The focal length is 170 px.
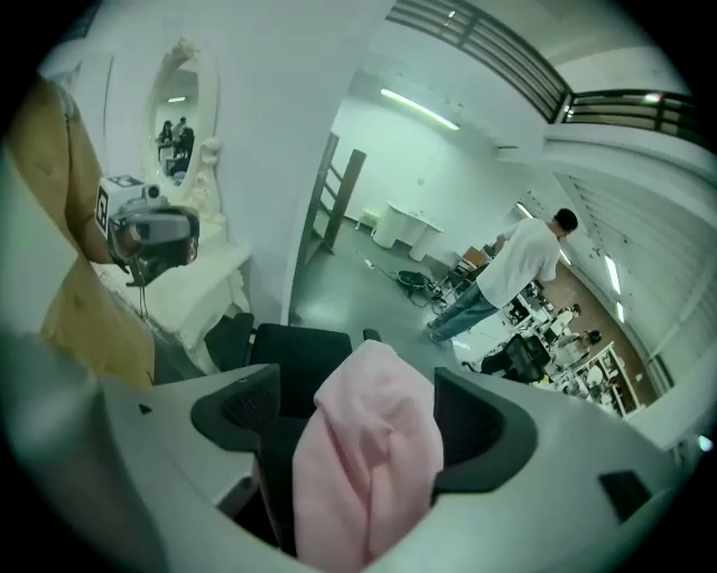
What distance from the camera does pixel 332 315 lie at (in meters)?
1.695

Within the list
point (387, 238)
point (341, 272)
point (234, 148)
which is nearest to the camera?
point (234, 148)

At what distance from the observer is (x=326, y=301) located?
178.8 centimetres

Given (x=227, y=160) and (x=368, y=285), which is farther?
(x=368, y=285)

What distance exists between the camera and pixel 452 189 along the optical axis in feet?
9.103

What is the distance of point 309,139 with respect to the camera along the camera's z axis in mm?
432

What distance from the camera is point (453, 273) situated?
3264 millimetres

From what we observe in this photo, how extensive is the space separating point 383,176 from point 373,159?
0.356m

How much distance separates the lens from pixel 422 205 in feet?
10.009

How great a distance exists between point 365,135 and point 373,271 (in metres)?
2.382

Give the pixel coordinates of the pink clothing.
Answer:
[375, 385]

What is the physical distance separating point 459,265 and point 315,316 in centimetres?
319.2

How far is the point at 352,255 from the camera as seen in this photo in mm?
2609

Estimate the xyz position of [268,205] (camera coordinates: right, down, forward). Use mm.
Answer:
(-326, -294, 556)

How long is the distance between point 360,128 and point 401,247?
2474 mm

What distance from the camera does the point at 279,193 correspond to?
20.99 inches

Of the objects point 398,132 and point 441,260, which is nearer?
point 398,132

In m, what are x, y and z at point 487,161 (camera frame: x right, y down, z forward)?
(2.504, -2.332, 2.306)
